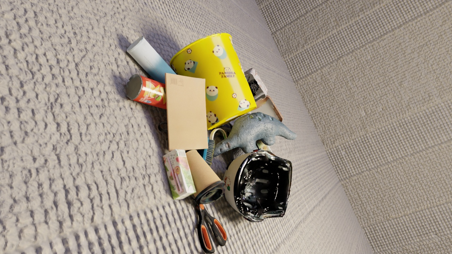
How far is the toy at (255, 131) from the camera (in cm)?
114.3
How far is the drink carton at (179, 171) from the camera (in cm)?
84.4
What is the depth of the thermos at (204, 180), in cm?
88.3
